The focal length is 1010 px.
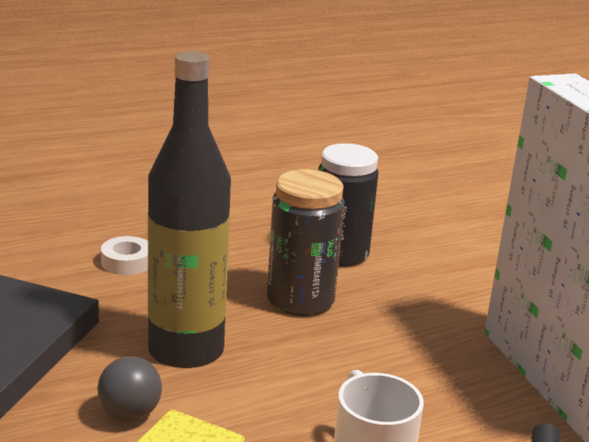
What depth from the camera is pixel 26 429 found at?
0.886 meters

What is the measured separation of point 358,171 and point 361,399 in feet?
1.125

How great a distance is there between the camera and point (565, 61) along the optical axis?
1980mm

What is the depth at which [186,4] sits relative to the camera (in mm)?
2169

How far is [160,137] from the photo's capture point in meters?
1.497

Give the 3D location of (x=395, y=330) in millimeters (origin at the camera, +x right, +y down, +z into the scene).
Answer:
(106, 115, 1068)

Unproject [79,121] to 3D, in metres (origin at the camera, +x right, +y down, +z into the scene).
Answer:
(-0.325, -0.151, 1.534)

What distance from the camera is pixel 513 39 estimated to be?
209.6 cm

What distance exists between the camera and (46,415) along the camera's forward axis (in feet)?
2.968

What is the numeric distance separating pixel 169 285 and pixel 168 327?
0.046 m

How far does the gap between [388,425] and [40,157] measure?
78.8cm

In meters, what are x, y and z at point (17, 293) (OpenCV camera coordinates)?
(-0.282, 0.073, 1.032)

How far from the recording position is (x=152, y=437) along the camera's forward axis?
0.836 meters

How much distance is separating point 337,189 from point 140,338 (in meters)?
0.250

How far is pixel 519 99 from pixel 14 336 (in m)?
1.078

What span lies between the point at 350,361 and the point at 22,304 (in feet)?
1.090

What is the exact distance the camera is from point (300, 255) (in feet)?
3.418

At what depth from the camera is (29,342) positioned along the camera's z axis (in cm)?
95.6
